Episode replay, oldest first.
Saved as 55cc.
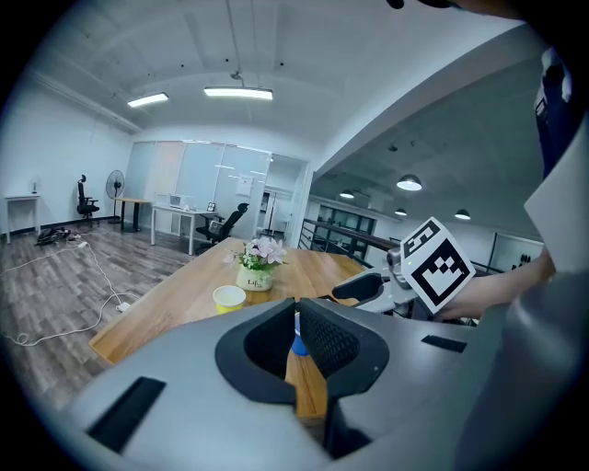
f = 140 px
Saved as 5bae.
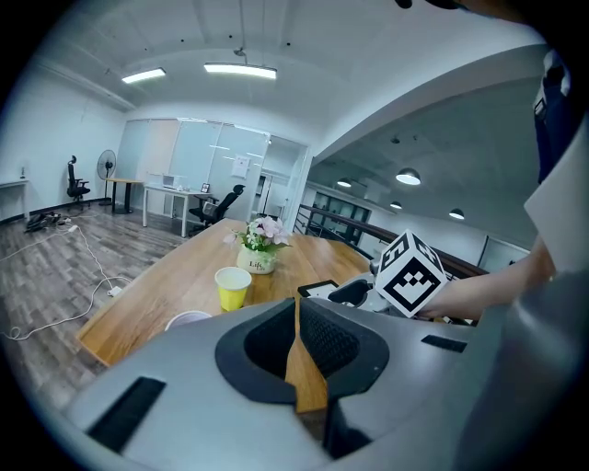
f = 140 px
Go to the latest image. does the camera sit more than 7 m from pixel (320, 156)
no
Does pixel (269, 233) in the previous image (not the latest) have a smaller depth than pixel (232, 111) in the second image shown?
no
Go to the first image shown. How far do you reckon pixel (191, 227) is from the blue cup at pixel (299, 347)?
2.62 m
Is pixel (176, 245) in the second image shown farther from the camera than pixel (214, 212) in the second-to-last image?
no
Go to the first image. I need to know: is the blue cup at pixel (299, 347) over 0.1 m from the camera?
yes
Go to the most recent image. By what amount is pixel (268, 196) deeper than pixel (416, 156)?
1.90 m
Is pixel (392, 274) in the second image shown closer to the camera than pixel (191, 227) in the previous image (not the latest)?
yes
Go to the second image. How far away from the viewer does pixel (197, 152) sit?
2.58 m
